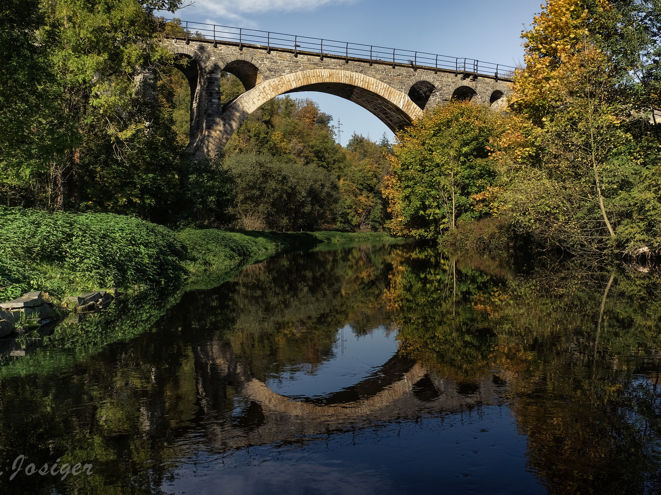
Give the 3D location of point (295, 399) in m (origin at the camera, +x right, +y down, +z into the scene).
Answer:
(-0.35, 1.50, 5.49)

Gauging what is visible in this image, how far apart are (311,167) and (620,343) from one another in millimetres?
47215

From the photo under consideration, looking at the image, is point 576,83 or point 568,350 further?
point 576,83

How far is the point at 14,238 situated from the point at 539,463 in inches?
438

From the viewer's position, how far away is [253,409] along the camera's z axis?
5153 millimetres

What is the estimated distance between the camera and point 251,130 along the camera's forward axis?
6000 cm

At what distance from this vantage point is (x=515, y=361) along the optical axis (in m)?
6.63

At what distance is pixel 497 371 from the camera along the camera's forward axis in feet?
20.5

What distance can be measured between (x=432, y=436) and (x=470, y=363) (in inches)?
89.1

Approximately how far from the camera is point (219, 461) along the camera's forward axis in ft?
13.3

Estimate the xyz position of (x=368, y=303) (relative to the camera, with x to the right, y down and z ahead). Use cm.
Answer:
(83, 121, 1210)

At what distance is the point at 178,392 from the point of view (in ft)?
18.6

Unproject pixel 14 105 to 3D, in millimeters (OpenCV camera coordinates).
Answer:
(-8417, -3790, 14947)

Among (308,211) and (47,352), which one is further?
(308,211)

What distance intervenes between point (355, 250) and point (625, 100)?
2097cm

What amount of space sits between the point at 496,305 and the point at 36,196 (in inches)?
640

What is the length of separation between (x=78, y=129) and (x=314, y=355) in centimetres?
1500

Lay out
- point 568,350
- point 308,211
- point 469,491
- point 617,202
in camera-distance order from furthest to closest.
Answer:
point 308,211 > point 617,202 > point 568,350 > point 469,491

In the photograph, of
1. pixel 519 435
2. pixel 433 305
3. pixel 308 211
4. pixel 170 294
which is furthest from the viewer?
pixel 308 211

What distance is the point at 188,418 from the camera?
4895 millimetres

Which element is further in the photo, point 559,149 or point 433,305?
point 559,149

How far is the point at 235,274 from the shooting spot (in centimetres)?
1966

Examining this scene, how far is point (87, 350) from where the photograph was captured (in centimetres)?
764
